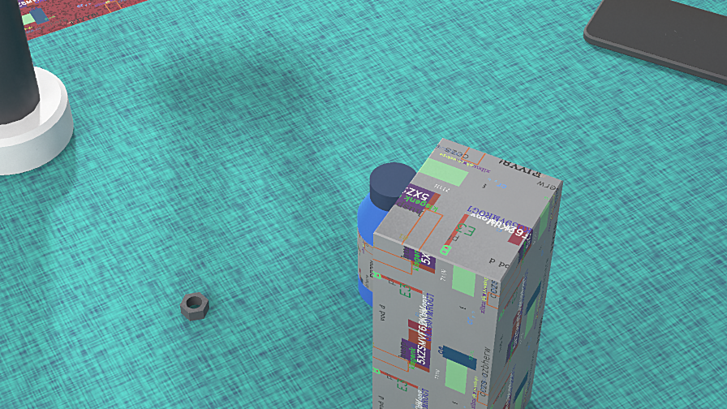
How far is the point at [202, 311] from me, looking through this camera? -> 0.839 metres
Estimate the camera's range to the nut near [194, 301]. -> 0.850 metres
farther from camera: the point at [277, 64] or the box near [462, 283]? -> the point at [277, 64]
